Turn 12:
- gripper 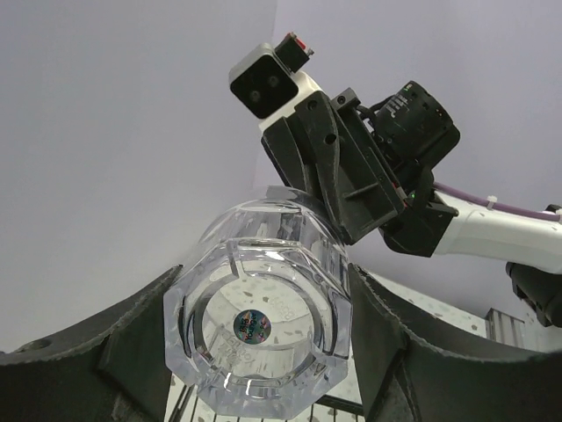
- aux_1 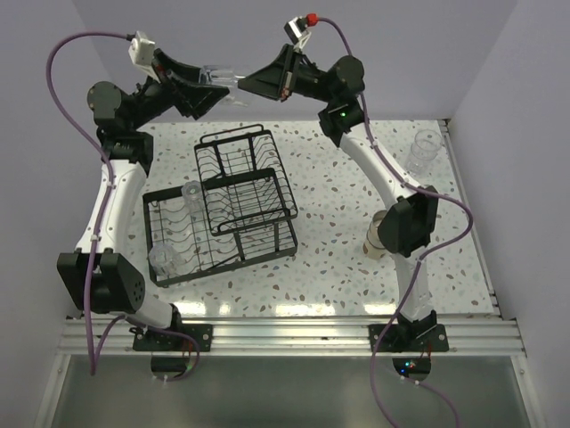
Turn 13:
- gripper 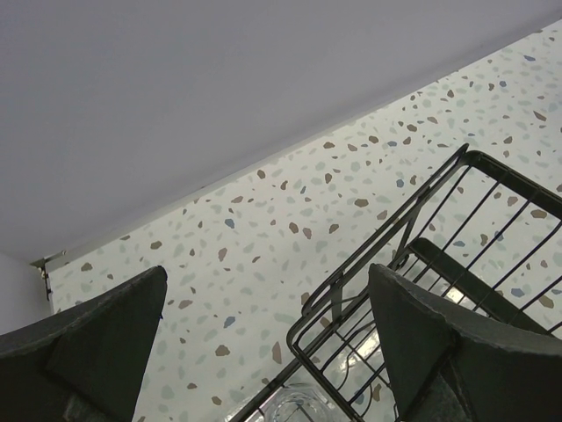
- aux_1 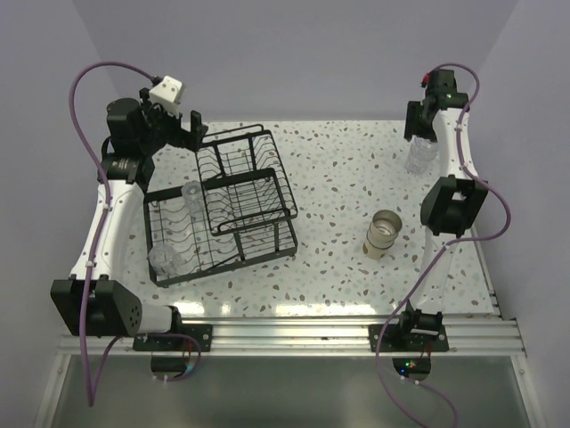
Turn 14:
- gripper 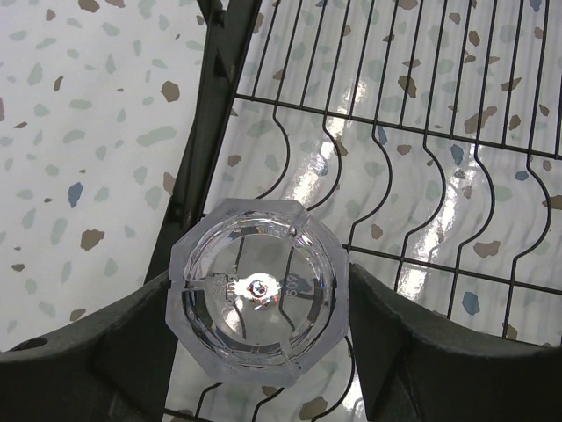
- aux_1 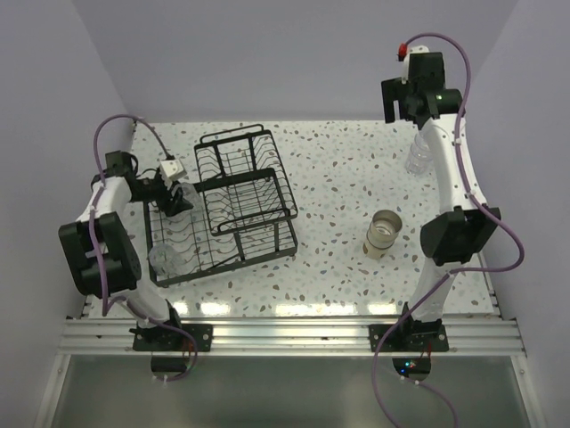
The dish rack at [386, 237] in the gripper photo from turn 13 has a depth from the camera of 241 mm.
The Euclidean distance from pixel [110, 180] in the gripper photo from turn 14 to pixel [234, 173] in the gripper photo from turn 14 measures 98 mm.
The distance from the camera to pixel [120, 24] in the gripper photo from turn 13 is 359 mm.
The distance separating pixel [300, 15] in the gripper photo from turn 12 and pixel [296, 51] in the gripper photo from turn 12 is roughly 648 mm.
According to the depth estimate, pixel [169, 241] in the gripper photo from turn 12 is 757 mm from the camera.
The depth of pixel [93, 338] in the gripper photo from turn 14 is 78 mm.
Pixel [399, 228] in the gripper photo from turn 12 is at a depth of 324 mm.
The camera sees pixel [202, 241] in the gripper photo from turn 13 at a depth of 539 mm.
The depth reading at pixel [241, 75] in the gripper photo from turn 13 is 473 mm.
